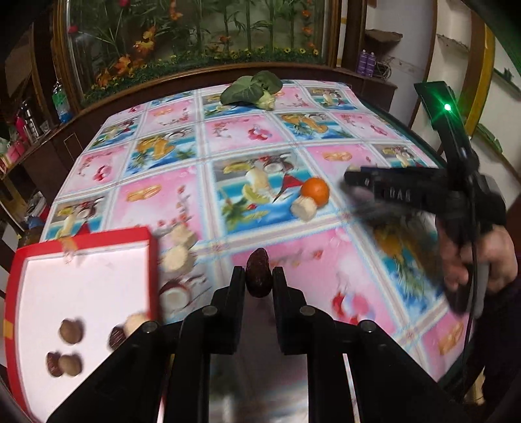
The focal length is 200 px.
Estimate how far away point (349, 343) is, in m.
0.066
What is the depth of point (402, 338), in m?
0.122
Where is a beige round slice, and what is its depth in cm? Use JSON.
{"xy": [134, 320], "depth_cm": 12.0}
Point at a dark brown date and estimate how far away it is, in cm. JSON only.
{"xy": [259, 279], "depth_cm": 12.3}
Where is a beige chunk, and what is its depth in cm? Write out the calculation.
Position in the image: (304, 206)
Opposite edges: (294, 201), (315, 214)
Size in the image = √((315 − 294)² + (214 − 201)²) = 25 px
Real size ≈ 2.5 cm
Depth = focal length × real size / size in the image = 200 × 2.5 / 25 = 20.0 cm
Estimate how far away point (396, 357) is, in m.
0.046
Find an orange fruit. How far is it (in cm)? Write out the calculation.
Position in the image: (315, 188)
Opposite edges: (304, 182), (328, 199)
Size in the image = √((328 − 304)² + (199 − 182)²) = 29 px
Real size ≈ 3.0 cm
Depth = focal length × real size / size in the image = 200 × 3.0 / 29 = 20.7 cm
